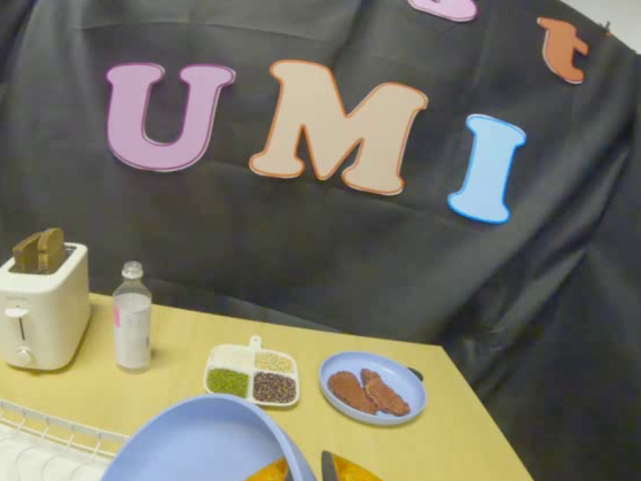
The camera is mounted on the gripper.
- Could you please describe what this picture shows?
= A light-coloured table holds various kitchen items and food, with a dark cloth decorated with large colourful letters hanging behind it.
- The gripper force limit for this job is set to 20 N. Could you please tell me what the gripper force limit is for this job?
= 20 N
- So how far away from us is the spot at pixel (413,432) in this picture in mm? Just the number.
= 503
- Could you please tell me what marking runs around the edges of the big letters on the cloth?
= Each letter has a darker outline running along its edge.
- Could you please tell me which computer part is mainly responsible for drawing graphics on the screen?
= The graphics processor (GPU)
- Quick check: how far is the toaster at (39,307) from the point at (443,457) in mm? Just the number.
= 660
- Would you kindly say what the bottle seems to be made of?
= It seems to be made of clear plastic.
